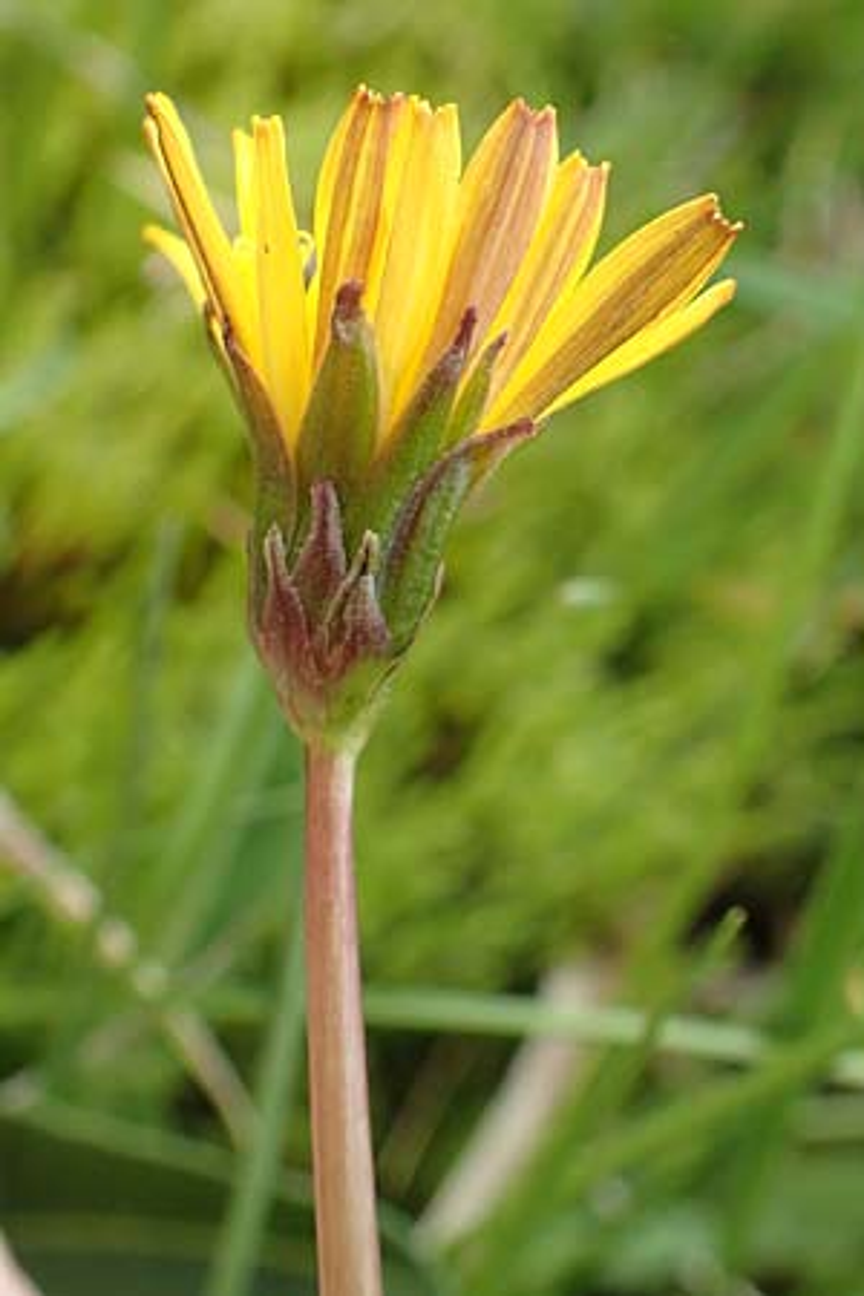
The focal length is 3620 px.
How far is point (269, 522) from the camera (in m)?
0.128
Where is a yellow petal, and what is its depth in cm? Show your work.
Position in the image: (280, 280)
Edges: (269, 119), (289, 442)
Size in pixels = sqrt((289 - 269)**2 + (442 - 119)**2) = 324 px
Physical size ~ 1.1 cm
Distance from the camera = focal length * physical size / size in pixels = 3620 * 1.1 / 324 = 12.3 cm
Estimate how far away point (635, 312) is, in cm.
12.3
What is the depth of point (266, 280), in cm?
12.2
